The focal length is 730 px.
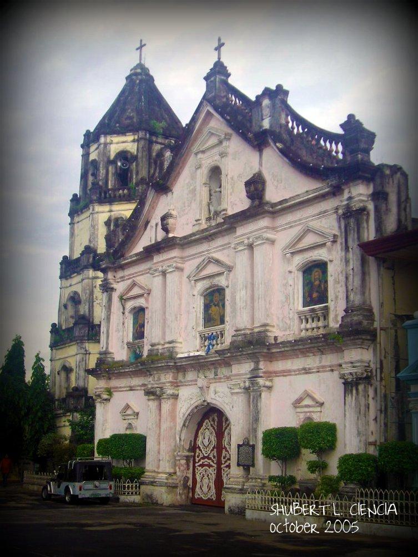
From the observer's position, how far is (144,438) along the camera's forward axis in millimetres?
23844

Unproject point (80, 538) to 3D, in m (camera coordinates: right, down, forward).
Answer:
(-2.44, 4.92, 13.81)

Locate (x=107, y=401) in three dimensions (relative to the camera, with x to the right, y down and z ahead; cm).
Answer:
(-367, 445, 2639)

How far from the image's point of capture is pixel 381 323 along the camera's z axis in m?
16.8

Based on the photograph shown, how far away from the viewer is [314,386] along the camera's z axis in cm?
1812

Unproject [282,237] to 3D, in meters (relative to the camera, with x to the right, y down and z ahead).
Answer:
(2.01, -1.12, 20.06)

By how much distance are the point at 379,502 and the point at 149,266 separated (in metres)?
13.1

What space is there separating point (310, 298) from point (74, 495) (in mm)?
9173

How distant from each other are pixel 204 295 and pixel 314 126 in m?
6.33

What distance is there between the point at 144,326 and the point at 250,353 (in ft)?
23.5

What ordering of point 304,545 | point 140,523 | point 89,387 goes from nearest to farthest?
point 304,545
point 140,523
point 89,387

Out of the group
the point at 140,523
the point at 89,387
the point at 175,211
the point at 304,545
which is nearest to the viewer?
the point at 304,545

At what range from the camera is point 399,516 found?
1391 cm

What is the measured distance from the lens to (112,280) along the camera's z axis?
90.1ft

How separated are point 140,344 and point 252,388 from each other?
716 cm

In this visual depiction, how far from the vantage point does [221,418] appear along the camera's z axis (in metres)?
21.9

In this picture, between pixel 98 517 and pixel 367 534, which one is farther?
pixel 98 517

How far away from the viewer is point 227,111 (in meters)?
22.9

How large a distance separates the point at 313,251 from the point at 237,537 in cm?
778

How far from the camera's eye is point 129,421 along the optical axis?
82.6 ft

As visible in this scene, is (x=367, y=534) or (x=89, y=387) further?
(x=89, y=387)

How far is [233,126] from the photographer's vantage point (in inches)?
882

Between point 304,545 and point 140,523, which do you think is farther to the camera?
point 140,523
